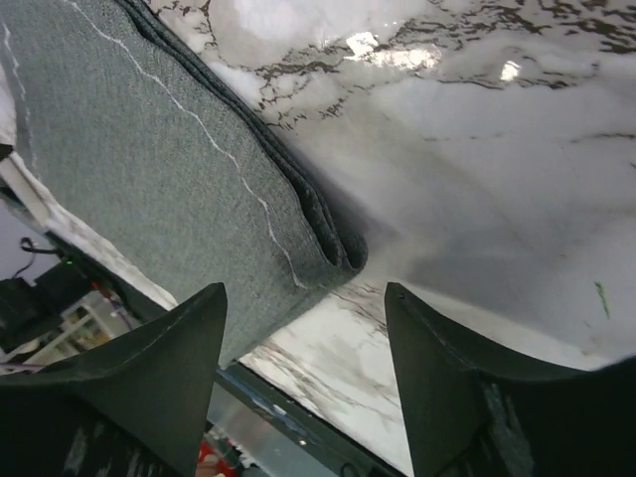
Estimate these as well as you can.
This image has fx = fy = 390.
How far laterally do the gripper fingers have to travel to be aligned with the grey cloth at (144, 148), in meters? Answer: left 0.090
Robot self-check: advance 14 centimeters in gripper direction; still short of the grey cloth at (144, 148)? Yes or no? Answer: no
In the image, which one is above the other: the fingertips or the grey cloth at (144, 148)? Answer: the grey cloth at (144, 148)
